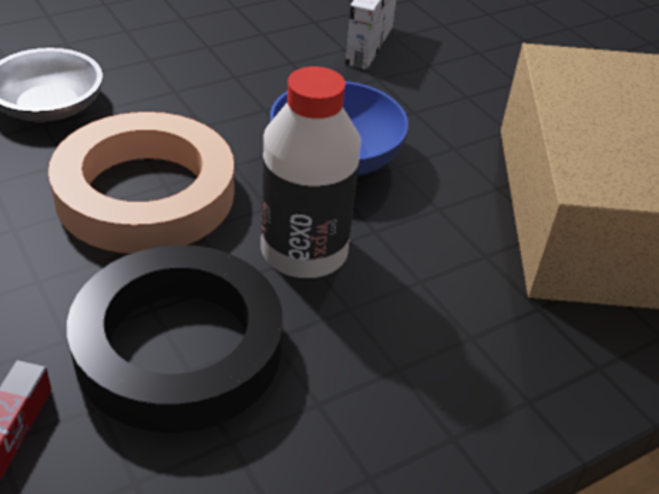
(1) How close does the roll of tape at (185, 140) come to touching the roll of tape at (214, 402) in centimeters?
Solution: 2.1 centimetres
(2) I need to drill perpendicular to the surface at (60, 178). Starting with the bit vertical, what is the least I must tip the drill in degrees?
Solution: 1 deg
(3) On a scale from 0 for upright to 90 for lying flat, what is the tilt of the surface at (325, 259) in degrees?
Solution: 1 deg
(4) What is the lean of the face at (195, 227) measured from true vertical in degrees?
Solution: 0 deg
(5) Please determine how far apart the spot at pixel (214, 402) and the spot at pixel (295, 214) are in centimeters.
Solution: 11.9 centimetres
